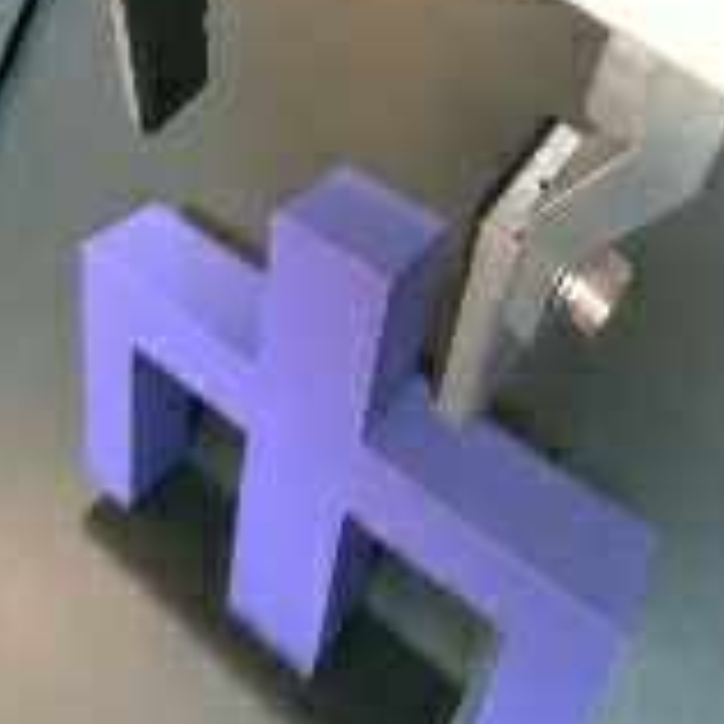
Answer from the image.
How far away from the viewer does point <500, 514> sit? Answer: 0.165 metres
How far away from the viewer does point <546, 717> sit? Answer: 0.167 metres
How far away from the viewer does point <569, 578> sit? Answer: 0.157 metres
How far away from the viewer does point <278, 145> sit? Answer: 0.270 metres
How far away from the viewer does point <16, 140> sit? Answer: 0.305 metres
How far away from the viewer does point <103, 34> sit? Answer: 0.300 metres
